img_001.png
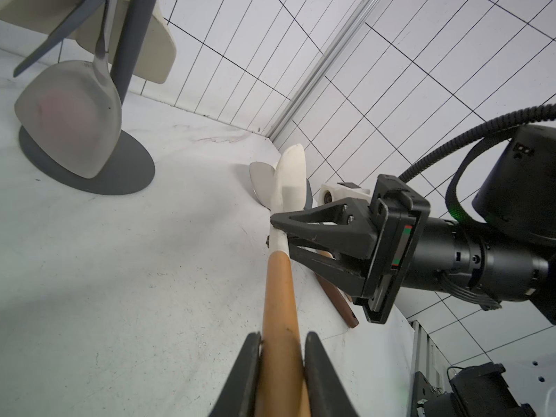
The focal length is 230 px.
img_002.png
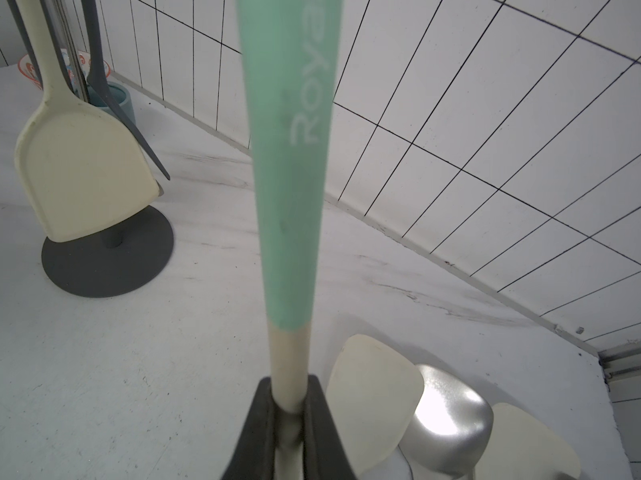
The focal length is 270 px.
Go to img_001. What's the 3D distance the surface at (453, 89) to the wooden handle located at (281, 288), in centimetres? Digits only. 69.7
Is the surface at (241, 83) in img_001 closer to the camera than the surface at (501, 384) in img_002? no
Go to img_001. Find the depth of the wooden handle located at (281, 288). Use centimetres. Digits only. 11.3
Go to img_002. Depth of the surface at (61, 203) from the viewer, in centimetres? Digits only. 18.8
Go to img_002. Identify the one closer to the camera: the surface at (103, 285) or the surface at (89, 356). surface at (89, 356)
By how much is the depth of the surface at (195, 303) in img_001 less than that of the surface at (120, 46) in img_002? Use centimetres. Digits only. 22.4
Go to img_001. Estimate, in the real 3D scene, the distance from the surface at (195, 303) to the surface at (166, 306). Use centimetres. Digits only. 3.2
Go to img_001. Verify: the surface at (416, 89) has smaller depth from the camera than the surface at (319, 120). yes
